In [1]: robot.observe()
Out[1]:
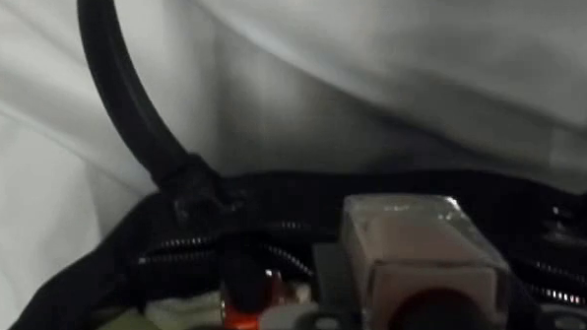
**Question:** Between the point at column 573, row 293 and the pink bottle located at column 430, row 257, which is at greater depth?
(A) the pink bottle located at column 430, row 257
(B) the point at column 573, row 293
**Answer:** B

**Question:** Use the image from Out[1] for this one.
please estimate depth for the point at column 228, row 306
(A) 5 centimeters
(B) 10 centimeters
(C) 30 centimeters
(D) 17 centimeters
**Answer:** C

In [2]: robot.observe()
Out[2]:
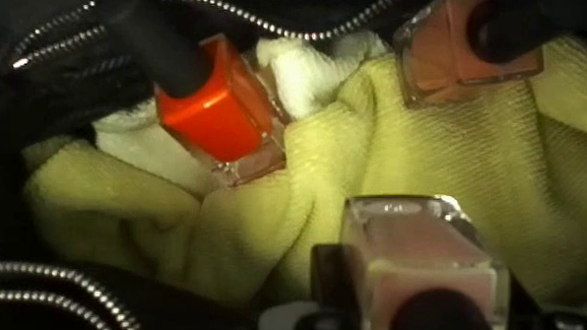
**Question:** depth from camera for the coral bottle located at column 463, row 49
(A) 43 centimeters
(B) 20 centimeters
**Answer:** B

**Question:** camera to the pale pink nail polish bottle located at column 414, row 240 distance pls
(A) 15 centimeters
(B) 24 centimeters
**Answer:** A

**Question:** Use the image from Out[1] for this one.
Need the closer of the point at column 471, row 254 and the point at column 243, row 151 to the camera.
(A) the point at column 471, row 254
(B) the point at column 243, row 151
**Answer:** A

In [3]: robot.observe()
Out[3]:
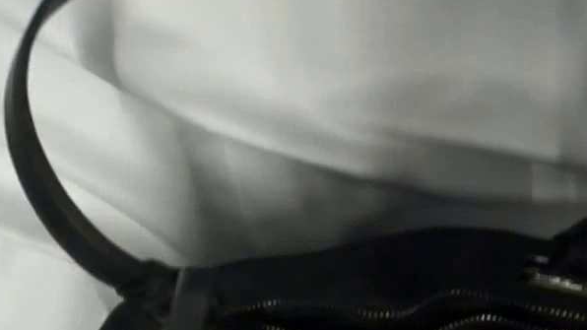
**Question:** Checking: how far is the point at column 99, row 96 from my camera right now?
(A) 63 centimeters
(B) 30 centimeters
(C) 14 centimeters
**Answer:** B

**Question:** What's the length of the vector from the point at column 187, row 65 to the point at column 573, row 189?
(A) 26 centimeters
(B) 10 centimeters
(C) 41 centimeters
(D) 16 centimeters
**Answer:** D

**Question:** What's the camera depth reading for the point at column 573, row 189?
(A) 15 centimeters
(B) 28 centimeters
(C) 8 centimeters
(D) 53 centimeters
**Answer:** B

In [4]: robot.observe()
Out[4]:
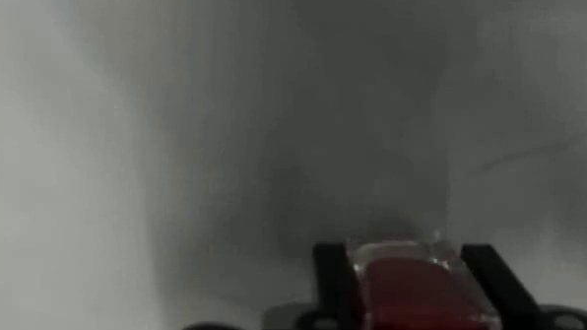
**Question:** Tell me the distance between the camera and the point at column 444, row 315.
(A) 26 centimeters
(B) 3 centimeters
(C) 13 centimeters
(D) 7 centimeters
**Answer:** C

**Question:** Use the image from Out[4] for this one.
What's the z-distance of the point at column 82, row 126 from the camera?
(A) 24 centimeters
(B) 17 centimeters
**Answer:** B

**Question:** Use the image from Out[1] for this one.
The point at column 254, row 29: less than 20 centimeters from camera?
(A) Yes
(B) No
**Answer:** B

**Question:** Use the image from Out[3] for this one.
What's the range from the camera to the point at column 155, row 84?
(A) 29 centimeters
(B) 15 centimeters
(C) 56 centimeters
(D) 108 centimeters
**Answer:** A

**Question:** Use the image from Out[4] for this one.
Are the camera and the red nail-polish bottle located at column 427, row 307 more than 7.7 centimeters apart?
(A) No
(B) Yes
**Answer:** B

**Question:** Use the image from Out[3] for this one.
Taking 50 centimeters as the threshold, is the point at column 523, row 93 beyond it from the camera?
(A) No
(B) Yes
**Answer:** A

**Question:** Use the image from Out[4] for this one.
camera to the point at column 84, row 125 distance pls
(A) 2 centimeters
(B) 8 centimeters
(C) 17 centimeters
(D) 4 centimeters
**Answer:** C

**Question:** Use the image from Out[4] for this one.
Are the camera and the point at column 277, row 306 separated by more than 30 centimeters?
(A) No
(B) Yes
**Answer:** A

